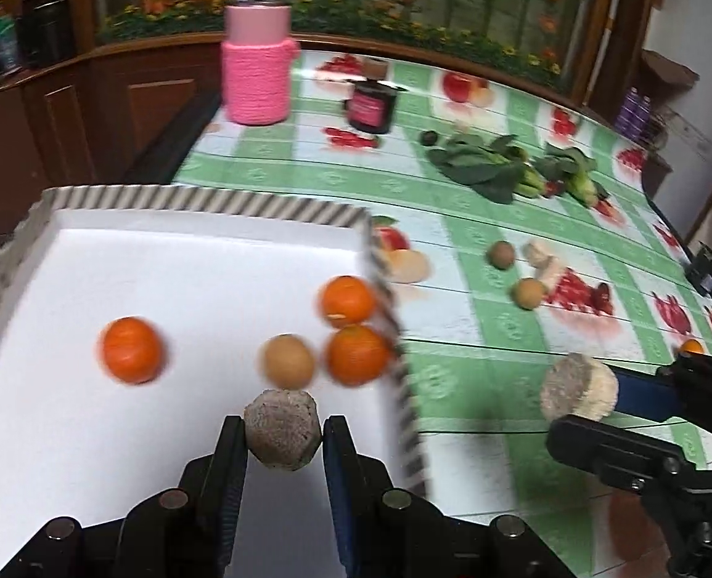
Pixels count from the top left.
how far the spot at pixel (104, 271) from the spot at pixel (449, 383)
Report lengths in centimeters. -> 22.0 centimeters
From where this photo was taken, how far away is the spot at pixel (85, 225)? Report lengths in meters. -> 0.212 meters
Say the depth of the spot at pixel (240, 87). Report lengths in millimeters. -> 363 millimeters
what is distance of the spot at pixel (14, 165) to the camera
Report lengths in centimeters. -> 88.6 centimeters
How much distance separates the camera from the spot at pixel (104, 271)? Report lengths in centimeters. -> 19.7 centimeters
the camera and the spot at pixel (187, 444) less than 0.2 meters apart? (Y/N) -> Y
